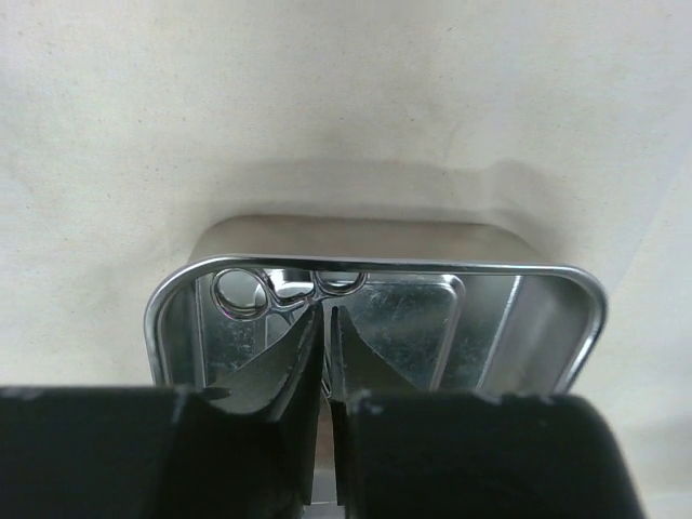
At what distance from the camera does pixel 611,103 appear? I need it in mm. The camera is separated from pixel 611,103 by 157 millimetres.
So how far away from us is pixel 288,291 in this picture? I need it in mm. Pixel 288,291 is at a depth of 181 millimetres.
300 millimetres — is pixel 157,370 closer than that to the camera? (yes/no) yes
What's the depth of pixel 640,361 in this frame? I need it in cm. Pixel 640,361 appears at a camera distance of 23.8 centimetres.
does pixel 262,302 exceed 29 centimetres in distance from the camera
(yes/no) no
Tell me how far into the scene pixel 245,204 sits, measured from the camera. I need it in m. From the lens, pixel 245,204 is about 0.159 metres away.
